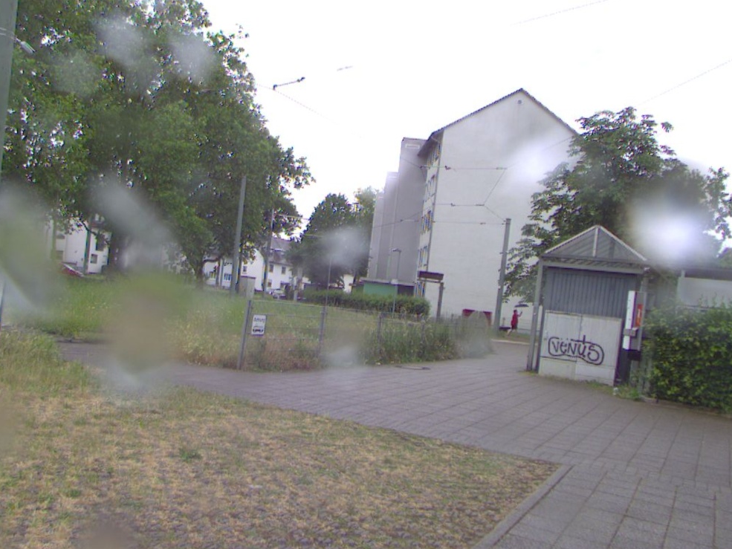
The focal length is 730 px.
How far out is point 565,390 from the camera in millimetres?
13666

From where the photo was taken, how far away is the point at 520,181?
184ft

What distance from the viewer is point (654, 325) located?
13.0 m

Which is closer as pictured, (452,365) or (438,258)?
(452,365)

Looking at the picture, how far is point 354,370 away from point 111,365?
4.92 m

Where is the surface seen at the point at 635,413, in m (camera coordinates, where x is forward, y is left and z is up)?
(11.53, -4.06, -2.05)

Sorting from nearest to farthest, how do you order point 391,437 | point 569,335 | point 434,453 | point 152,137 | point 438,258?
point 434,453, point 391,437, point 569,335, point 152,137, point 438,258

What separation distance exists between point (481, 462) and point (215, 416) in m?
2.73

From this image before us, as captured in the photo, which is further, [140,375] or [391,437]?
[140,375]

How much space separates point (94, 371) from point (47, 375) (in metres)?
1.41

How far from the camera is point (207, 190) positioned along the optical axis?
4615 centimetres

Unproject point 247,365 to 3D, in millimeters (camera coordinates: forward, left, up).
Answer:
(11820, 1944, -1425)

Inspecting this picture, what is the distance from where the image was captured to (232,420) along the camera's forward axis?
7380mm

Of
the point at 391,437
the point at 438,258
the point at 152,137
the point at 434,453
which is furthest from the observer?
the point at 438,258

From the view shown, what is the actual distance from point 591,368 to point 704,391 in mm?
3513

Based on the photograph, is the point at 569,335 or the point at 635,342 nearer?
the point at 635,342

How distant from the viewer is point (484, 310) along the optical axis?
55.7 metres

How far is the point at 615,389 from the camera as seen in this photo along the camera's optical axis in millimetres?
14734

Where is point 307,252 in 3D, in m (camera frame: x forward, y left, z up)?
(74.06, 6.08, 2.07)

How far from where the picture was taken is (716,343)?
12.5 m

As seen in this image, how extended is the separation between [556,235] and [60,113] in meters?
29.6

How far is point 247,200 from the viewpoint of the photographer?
1676 inches

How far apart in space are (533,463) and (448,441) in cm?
98
